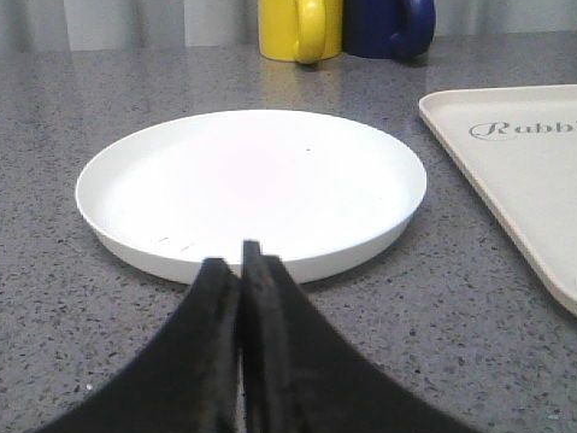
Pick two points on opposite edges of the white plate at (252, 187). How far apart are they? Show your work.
True size: about 17.3 cm
Opposite edges: (75, 198), (425, 195)
Size in the image = sqrt((425 - 75)^2 + (198 - 195)^2) = 350 px
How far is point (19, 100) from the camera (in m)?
0.524
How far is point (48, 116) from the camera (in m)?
0.480
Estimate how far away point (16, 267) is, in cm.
28.1
